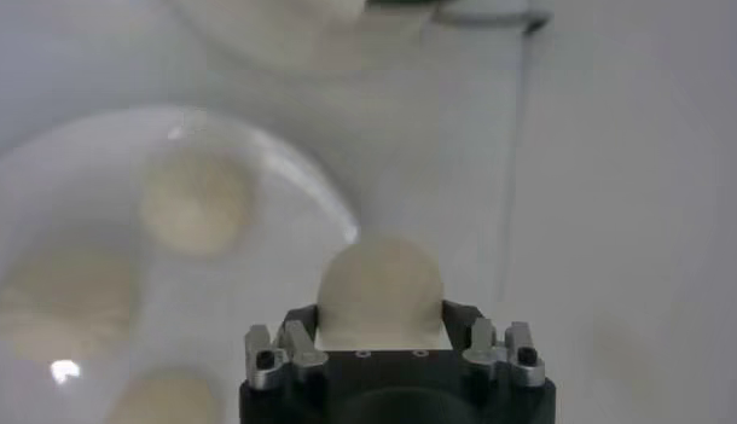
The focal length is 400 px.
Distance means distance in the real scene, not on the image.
Prompt: I'd like to know the distance between pixel (702, 83) and pixel (219, 267). Use a full sentence.
Response: The distance separating pixel (702, 83) and pixel (219, 267) is roughly 41.7 centimetres.

Prompt: Find the depth of pixel (219, 267). Use a full sentence.
Response: Pixel (219, 267) appears at a camera distance of 32.9 centimetres.

Prompt: If you measured straight from pixel (675, 117) to pixel (141, 406) with a ruler, what would you get? Use a full sentence.
Response: distance from pixel (675, 117) to pixel (141, 406) is roughly 48.5 centimetres

Prompt: What depth would a depth sensor at the camera report for pixel (675, 117)? Use a full sentence.
Response: The distance from the camera to pixel (675, 117) is 33.0 centimetres.

Prompt: Does pixel (286, 127) lie farther from the camera than pixel (143, 273)? Reply YES or NO.
Response: YES

Prompt: What's the z-distance of pixel (141, 406) from the camera? Use a full sentence.
Response: The range from the camera to pixel (141, 406) is 29.7 centimetres.

Prompt: Estimate the distance from the camera to pixel (321, 225). Use a full sentence.
Response: Relative to the camera, pixel (321, 225) sits at a depth of 35.3 centimetres.

